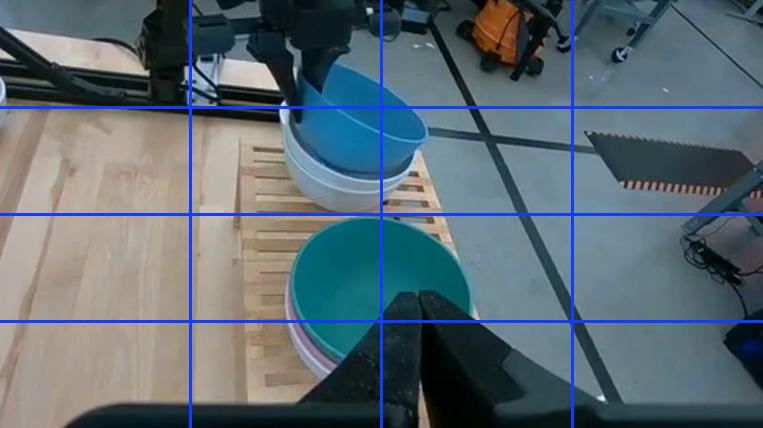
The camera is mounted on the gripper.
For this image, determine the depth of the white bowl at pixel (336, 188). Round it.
~47 cm.
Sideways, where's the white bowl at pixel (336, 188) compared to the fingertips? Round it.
Left 4 cm.
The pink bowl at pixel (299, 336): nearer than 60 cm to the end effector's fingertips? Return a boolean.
True
